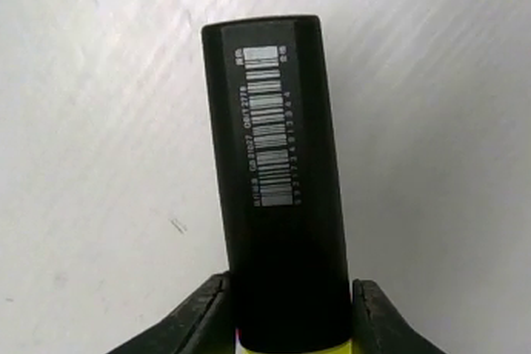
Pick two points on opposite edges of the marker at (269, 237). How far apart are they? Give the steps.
True size ≈ 2.7 cm
Edges: (226, 243), (342, 229)
Size in pixels = √((342 − 226)² + (243 − 229)²) = 117 px
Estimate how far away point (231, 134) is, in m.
0.132
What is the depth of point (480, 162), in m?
0.214
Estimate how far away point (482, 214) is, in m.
0.220
